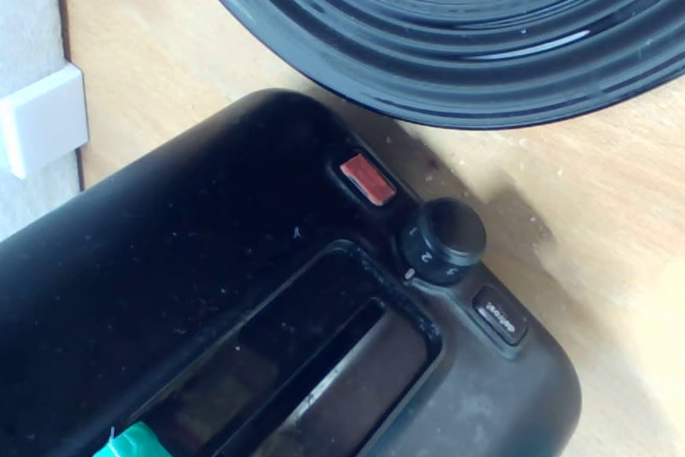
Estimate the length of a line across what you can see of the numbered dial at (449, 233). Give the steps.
True size ≈ 4.0 cm
Endpoints: (410, 268), (474, 212)
Size in the image = √((474 − 410)² + (268 − 212)²) = 85 px
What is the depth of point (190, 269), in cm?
23.1
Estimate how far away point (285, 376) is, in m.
0.230
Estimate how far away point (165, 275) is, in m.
0.226
